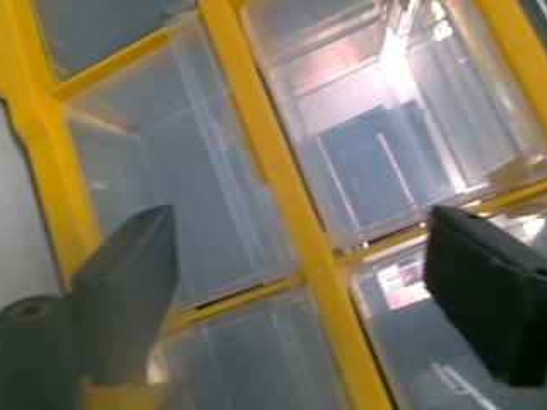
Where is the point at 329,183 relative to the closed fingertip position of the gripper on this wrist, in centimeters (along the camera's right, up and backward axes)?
(1.5, 1.5, -3.7)

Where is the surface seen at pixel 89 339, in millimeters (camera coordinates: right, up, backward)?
(-33, -24, -67)

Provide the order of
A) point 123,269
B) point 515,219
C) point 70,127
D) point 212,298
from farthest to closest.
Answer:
point 70,127 > point 212,298 > point 515,219 > point 123,269

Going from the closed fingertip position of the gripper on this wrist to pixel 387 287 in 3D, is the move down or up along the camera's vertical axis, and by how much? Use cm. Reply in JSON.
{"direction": "down", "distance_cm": 2.5}

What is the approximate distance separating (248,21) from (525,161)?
121 mm

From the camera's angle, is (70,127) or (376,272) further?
(70,127)

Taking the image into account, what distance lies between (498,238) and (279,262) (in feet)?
0.252

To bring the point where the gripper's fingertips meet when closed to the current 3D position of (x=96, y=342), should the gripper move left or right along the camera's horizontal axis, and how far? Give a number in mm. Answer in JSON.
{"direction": "left", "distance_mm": 40}

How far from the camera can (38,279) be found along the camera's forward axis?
6.14 inches

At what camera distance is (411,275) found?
0.139 metres

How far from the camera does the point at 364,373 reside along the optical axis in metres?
0.132

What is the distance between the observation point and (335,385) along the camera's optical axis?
0.440ft

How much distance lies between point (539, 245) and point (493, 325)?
74 millimetres

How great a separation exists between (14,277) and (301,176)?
0.398ft

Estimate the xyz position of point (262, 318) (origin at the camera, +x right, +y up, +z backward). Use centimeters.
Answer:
(-0.4, -4.5, -14.8)

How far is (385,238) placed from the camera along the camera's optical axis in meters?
0.141

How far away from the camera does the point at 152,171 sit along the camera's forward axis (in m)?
0.167

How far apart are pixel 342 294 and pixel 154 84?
12.3cm

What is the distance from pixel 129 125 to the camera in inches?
6.75

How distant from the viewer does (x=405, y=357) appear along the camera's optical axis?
137mm

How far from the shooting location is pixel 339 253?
0.461 feet

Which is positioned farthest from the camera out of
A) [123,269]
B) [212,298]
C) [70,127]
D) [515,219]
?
[70,127]

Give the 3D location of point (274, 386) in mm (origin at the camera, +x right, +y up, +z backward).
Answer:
(0, -72, -147)

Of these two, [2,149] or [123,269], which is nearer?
[123,269]

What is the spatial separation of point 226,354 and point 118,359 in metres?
0.091

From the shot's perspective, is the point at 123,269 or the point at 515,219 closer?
the point at 123,269

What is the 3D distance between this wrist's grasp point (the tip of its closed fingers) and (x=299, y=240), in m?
0.029
